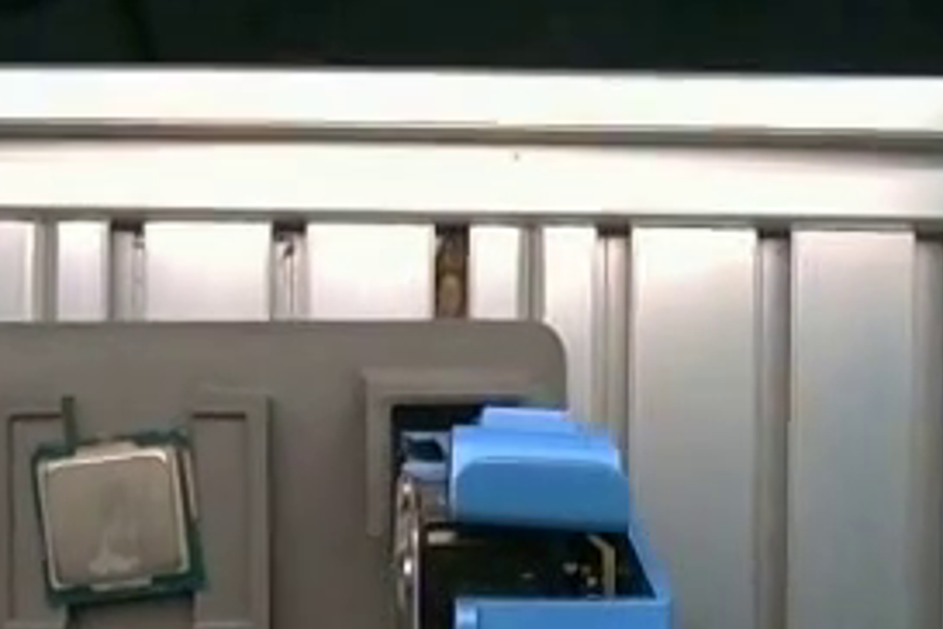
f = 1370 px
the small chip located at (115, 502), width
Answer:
3.5 cm or so.
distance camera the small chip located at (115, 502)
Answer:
I'd estimate 31.5 cm.
